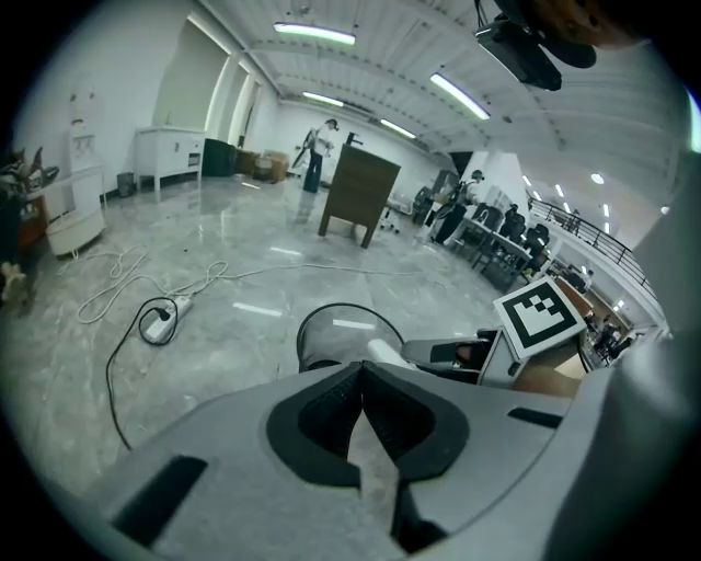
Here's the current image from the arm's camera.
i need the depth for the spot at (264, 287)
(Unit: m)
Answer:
About 0.687 m.
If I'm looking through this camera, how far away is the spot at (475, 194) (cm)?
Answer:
Estimated at 243.4 cm.
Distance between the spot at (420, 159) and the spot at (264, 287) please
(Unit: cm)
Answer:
About 662.3 cm apart.
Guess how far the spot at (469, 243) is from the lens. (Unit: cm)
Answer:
Its depth is about 313.4 cm.
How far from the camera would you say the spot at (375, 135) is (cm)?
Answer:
That's 446.6 cm.
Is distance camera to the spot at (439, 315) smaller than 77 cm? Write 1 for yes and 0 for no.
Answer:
0
